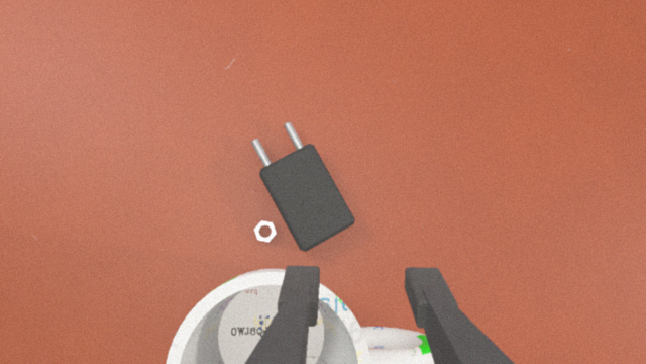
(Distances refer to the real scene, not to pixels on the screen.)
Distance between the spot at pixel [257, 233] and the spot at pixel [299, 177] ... 36 mm
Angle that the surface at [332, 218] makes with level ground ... 0 deg
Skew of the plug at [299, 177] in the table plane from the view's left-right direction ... 61 deg
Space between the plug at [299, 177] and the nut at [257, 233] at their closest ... 6 mm
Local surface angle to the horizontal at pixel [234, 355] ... 0 deg
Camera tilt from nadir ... 9 deg
